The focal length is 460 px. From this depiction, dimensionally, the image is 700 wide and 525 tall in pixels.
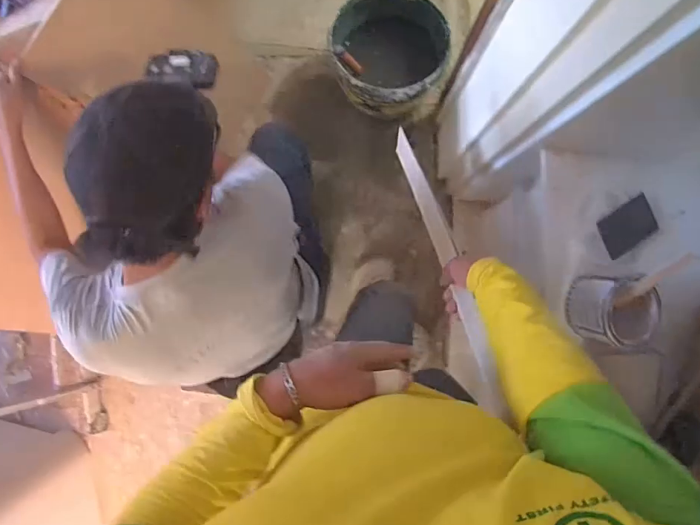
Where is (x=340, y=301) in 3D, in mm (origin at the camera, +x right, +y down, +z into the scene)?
(-28, 112, 1324)

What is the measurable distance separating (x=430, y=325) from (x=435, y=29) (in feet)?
2.84

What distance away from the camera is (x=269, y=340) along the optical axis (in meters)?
0.79

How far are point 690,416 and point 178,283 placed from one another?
82.2 centimetres

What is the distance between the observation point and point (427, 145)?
1362 millimetres

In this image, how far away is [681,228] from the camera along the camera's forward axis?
0.64m

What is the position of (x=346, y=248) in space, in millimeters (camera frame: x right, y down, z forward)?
(-9, -39, 1338)

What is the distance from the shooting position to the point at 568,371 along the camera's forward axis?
405 millimetres

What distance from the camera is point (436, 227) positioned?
28.68 inches

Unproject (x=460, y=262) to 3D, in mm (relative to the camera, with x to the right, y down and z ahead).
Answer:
(154, 0, 632)

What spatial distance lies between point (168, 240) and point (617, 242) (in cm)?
64.3

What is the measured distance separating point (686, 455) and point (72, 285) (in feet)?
3.45

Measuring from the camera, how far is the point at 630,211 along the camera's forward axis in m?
0.64

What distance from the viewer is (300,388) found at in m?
0.42

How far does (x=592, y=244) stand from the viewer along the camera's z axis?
25.27 inches

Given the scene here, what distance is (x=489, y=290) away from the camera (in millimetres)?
536

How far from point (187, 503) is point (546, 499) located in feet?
0.98

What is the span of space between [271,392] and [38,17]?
89.5 cm
